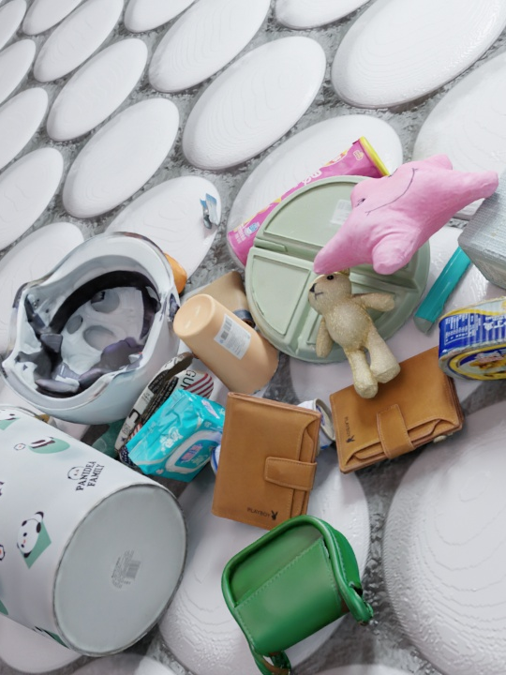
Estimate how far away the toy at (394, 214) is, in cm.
89.8
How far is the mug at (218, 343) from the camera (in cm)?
100.4
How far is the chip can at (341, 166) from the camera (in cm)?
108.2
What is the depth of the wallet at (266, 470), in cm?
88.2
